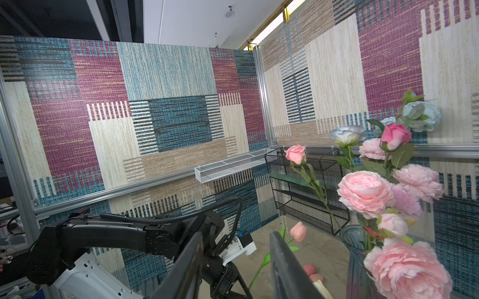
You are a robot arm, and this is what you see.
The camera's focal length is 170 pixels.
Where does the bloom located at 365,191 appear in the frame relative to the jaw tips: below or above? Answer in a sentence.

The bloom located at 365,191 appears above the jaw tips in the frame.

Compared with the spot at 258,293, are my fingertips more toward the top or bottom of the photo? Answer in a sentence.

The fingertips are closer to the top edge than the spot at 258,293.

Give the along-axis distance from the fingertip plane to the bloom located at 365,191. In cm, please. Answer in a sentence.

The approach-axis offset between the TCP and the bloom located at 365,191 is 15.2 centimeters.

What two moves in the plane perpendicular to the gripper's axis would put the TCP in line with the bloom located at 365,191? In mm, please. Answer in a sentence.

In the end effector's frame, pointing the fingers straight at the bloom located at 365,191 calls for a shift of 205 millimeters right and 91 millimeters down.

